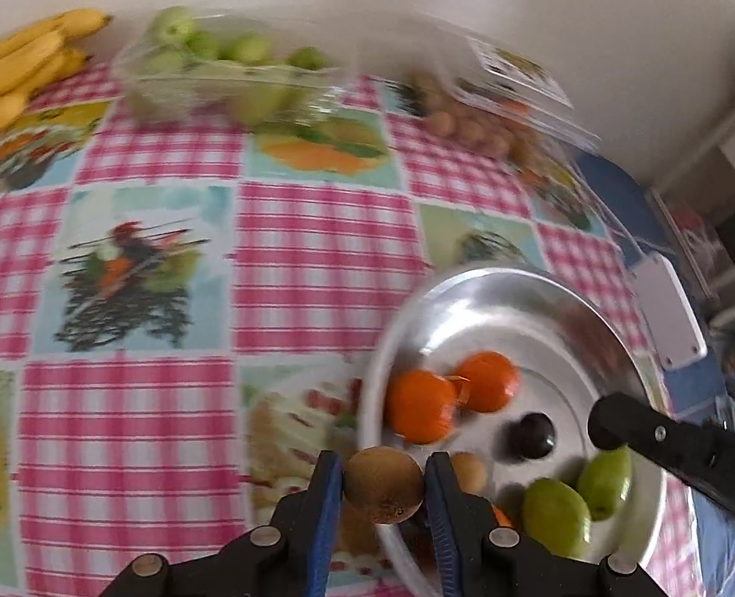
From the viewpoint of this photo, pixel <571, 170> is 434 millimeters away.
As the crow flies, the brown kiwi at pixel <384, 486> to pixel <597, 480> is 173 millimeters.
In camera coordinates, the small brown fruit at pixel <469, 472> has a depth of 179 millimeters.
The camera's distance to the brown kiwi at pixel <384, 486> comes out to 106 millimeters.
From the silver bowl at pixel <501, 285> to the small brown fruit at pixel <469, 472> it is 122 millimeters.
